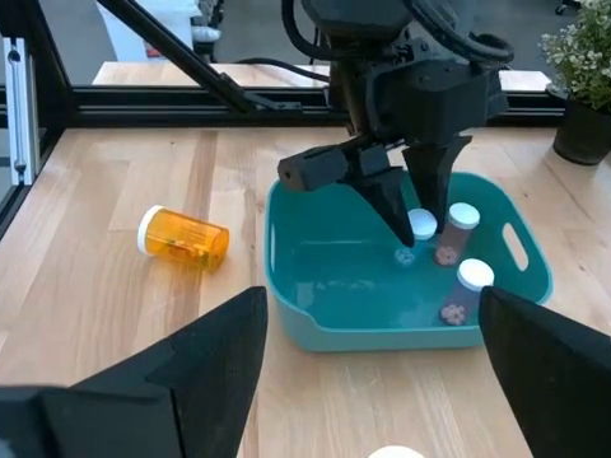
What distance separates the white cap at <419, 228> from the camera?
Somewhere near 32.0 cm.

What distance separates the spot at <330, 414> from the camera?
Somewhere near 28.8 cm.

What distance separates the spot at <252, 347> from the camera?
Somewhere near 9.3 cm.

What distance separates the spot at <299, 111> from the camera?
Somewhere near 53.5 cm.

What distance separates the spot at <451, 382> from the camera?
Somewhere near 30.6 cm.

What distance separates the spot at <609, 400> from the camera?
Somewhere near 5.9 cm.

